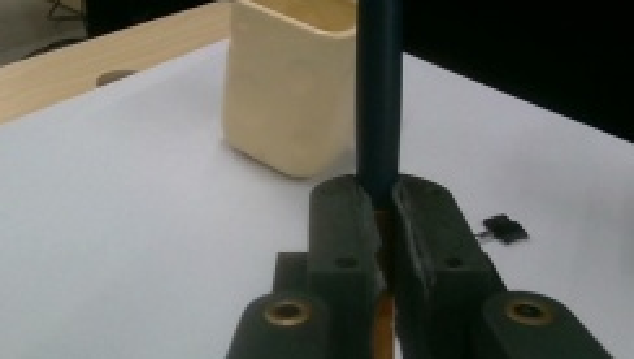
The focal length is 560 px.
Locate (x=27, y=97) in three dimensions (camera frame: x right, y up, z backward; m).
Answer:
(-0.227, 0.064, -0.442)

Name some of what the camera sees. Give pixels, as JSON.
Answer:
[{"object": "brush", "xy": [378, 32]}]

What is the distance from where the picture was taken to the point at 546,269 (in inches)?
14.47

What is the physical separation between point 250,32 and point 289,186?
4.12 inches

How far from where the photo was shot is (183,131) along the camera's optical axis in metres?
0.41

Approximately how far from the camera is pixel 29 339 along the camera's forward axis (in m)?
0.25

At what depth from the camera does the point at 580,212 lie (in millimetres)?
432

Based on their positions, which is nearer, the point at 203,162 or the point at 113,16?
the point at 203,162

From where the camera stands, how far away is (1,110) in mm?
421

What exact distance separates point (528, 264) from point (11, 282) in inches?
12.00

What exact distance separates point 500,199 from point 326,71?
17.7 centimetres

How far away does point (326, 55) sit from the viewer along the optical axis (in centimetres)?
33.0

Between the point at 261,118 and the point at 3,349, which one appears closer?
the point at 3,349

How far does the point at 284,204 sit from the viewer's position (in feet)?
1.21

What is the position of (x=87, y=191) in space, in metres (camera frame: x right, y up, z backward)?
(-0.139, -0.007, -0.340)

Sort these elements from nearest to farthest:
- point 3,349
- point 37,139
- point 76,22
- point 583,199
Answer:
point 3,349
point 37,139
point 583,199
point 76,22

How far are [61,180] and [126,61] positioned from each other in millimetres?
207

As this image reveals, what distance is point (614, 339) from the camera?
1.072ft
